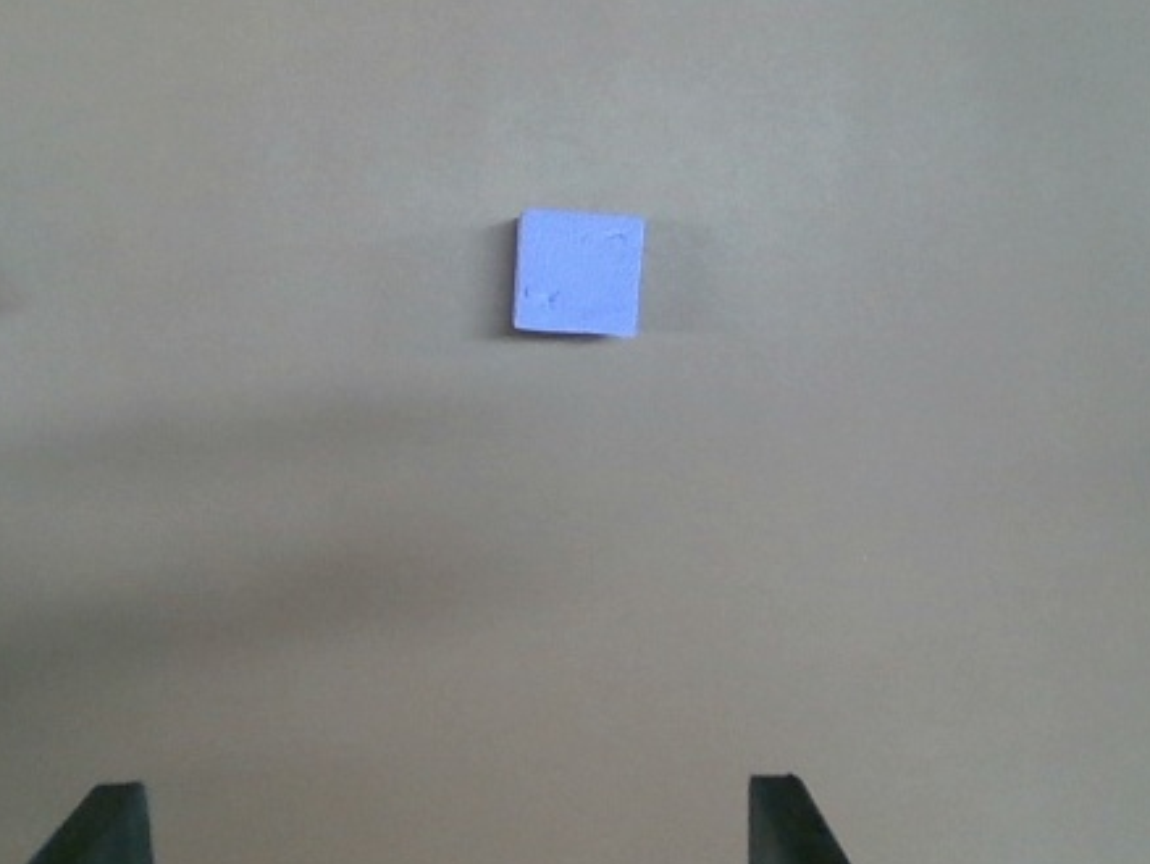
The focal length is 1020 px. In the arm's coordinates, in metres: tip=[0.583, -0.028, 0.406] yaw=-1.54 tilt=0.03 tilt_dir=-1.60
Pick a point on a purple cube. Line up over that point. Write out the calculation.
Purple cube: pixel (576, 274)
Where the gripper would land: (474, 442)
Offset right in the image ≈ 0.053 m
Offset up in the image ≈ 0.091 m
Image right, in the arm's axes = (cos(yaw), sin(yaw)) = (cos(-1.54), sin(-1.54)) = (0.031, -1.000)
Image up, in the arm's axes = (-sin(yaw), cos(yaw)) = (1.000, 0.031)
Move = offset right * image right + offset up * image up = 0.053 * (0.031, -1.000) + 0.091 * (1.000, 0.031) = (0.093, -0.050) m
Goal = tip + move = (0.583, -0.028) + (0.093, -0.050) = (0.676, -0.078) m
Distance to move = sqrt(0.093^2 + (-0.050)^2) = 0.106 m
Lined up before the move (within 0.02 m)? 0.106 >= 0.02, so no
